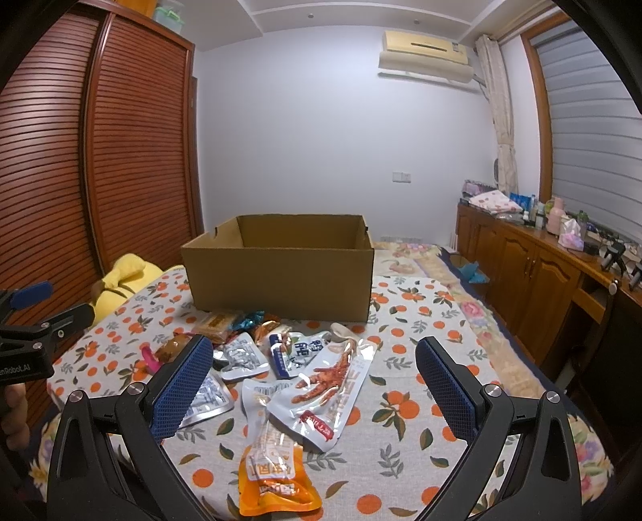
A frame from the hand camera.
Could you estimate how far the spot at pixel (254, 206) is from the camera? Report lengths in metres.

2.25

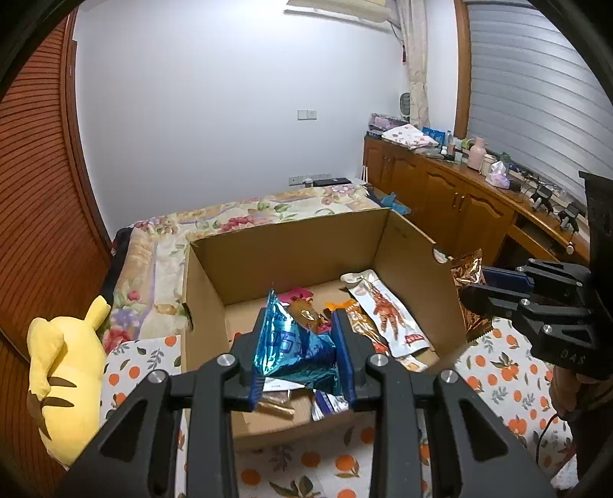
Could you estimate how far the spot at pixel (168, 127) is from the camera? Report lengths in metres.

1.38

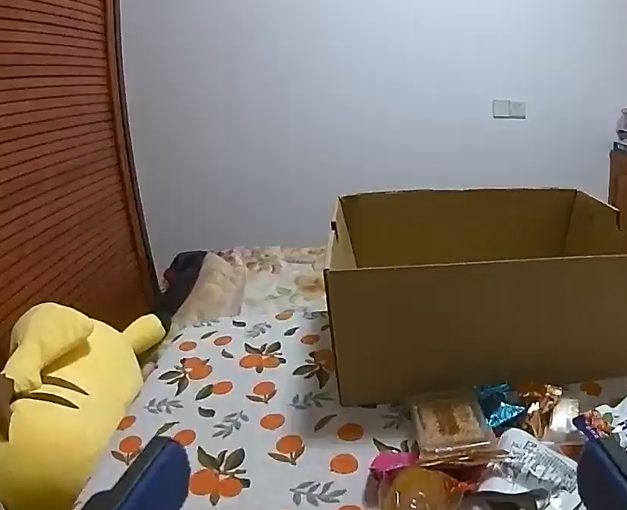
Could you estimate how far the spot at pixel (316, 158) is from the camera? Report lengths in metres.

2.19

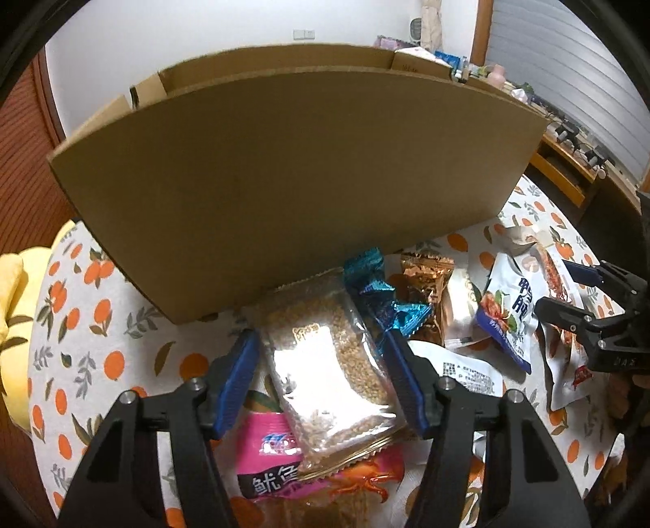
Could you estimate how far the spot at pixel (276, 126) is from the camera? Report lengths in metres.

0.07

